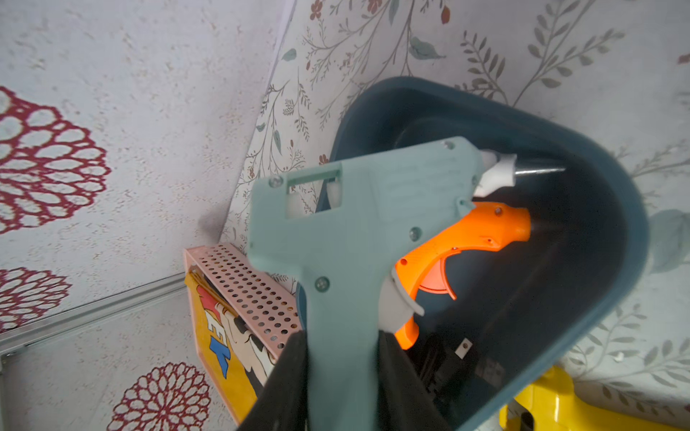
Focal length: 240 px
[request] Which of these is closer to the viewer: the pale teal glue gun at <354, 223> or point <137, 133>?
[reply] the pale teal glue gun at <354, 223>
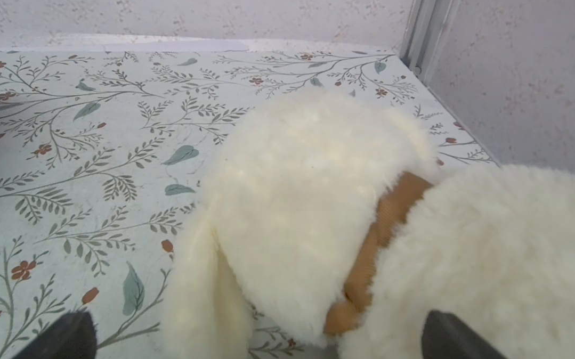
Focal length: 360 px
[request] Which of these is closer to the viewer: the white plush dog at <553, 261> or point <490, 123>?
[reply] the white plush dog at <553, 261>
